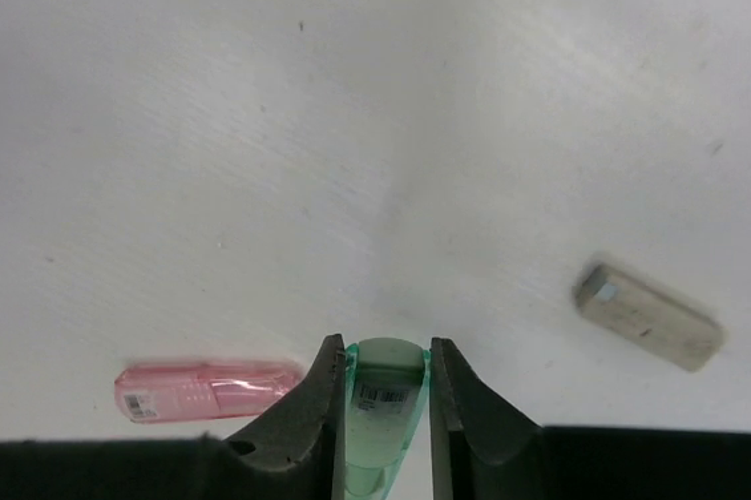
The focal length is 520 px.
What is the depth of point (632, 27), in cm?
16.3
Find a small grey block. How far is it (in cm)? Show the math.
Location: (649, 315)
Opposite edges: (579, 280), (716, 350)
Size in the image = √((716 − 579)² + (350 − 280)²) = 154 px
Actual size ≈ 5.9 cm
Depth = focal length × actual size ÷ size in the image = 520 × 5.9 ÷ 154 = 19.9 cm
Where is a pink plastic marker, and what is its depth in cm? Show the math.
Location: (206, 390)
Opposite edges: (208, 360), (210, 419)
Size in the image = √((210 − 208)² + (419 − 360)²) = 59 px
Actual size ≈ 2.7 cm
Depth = focal length × actual size ÷ size in the image = 520 × 2.7 ÷ 59 = 23.8 cm
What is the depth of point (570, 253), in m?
0.197
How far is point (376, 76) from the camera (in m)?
0.176
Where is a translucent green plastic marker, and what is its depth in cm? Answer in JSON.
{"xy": [383, 414], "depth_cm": 15.1}
